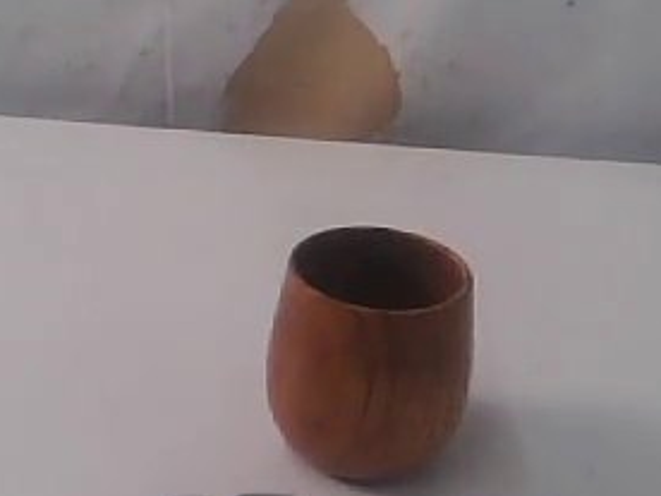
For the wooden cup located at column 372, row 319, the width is 7.1 centimetres.
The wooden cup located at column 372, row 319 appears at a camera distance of 39.4 centimetres.
